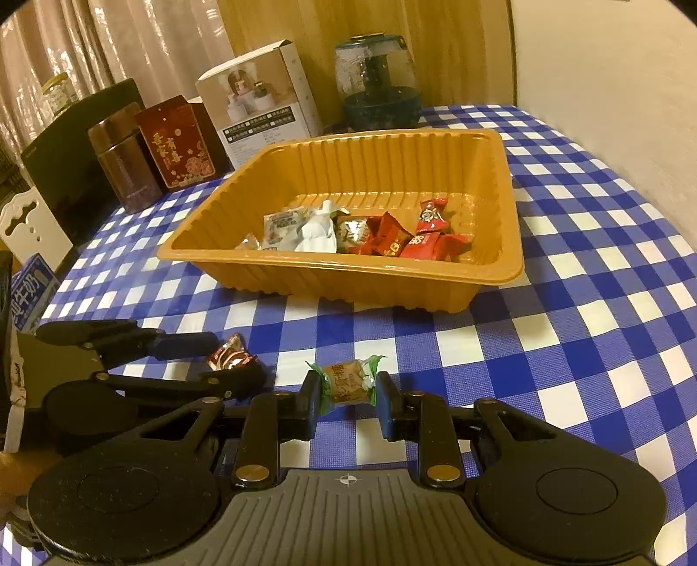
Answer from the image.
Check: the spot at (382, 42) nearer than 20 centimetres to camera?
no
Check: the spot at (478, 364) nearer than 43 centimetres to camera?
yes
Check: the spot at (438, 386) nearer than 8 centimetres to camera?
no
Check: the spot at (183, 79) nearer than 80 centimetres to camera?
no
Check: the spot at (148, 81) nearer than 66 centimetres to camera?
no
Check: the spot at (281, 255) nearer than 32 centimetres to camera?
yes
